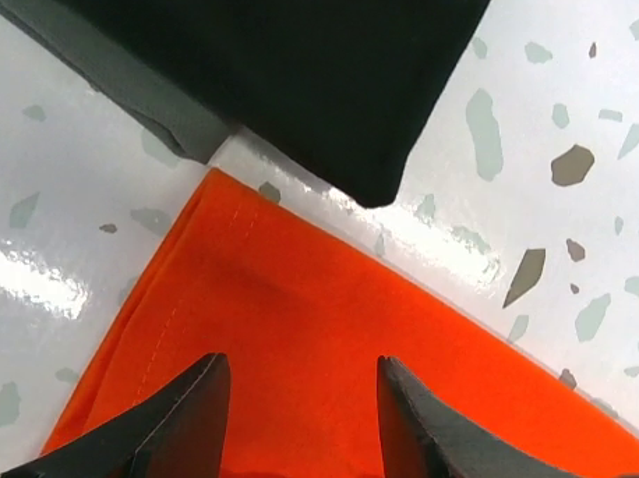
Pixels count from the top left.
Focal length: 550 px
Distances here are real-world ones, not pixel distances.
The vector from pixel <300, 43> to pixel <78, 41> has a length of 6.2 cm.
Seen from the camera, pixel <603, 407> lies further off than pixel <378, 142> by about 7.9 cm.
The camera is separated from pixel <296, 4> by 13.7 cm.
